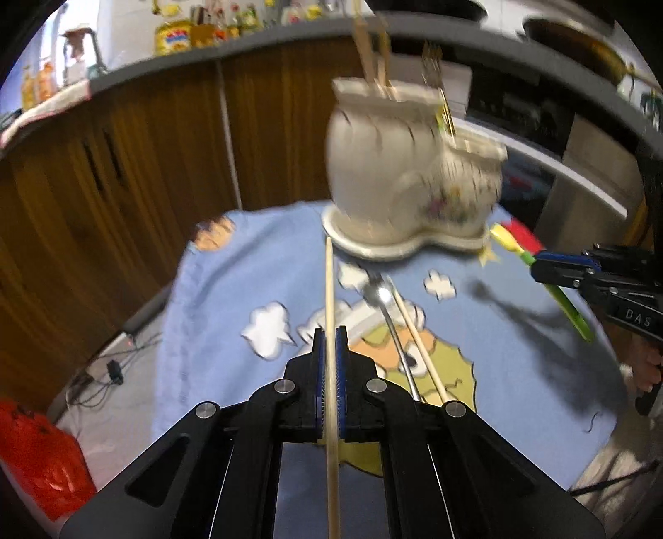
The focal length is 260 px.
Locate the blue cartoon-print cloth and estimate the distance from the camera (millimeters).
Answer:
[216,315], 184 millimeters

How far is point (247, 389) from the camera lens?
14.6cm

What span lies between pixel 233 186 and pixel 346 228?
74.0 cm

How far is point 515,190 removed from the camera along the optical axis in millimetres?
389

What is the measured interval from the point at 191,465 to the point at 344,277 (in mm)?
189

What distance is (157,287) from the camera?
692mm

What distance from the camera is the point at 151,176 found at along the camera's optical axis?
528 millimetres

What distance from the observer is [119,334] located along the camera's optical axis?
600 millimetres

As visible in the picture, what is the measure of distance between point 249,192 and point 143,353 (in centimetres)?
66.0

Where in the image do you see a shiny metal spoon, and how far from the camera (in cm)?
(383, 303), 20.4 cm

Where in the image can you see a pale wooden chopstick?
[330,290]

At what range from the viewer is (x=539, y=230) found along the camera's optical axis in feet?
1.19

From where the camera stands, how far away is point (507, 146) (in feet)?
0.94

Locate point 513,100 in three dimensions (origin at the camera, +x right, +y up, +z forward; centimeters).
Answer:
(29.5, 28.2, 26.2)

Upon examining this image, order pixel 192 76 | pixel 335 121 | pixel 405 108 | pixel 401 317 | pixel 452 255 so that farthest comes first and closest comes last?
pixel 192 76
pixel 452 255
pixel 401 317
pixel 335 121
pixel 405 108

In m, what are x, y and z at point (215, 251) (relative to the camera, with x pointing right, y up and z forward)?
(-0.114, 0.022, 0.231)

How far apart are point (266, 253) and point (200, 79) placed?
671mm

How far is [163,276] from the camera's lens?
0.70 metres

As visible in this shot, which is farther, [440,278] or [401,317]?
[440,278]

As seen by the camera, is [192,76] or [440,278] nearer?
[440,278]
